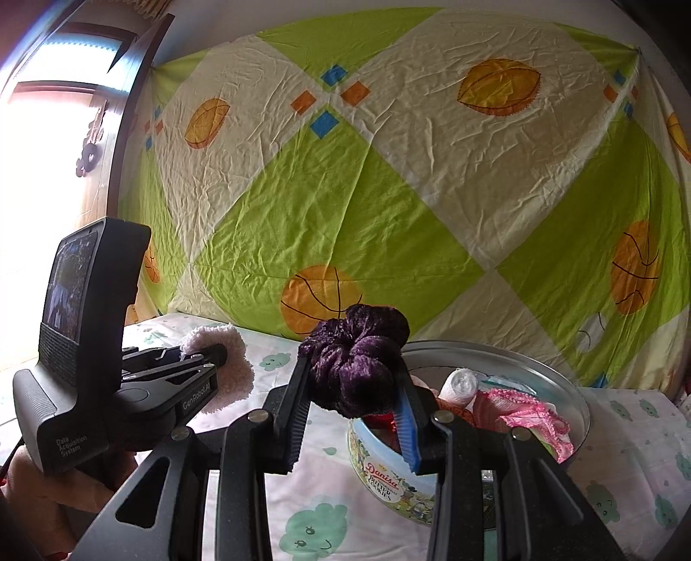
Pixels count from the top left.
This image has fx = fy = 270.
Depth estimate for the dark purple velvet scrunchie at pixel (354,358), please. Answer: 0.108 meters.
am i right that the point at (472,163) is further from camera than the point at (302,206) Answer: No.
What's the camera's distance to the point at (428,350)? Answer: 0.367 meters.
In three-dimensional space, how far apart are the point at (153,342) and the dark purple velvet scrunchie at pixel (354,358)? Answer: 0.499 meters.
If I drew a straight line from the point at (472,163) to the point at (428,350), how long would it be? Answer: 0.271 meters.
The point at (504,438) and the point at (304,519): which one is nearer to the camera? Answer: The point at (504,438).
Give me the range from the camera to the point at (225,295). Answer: 0.493 meters.
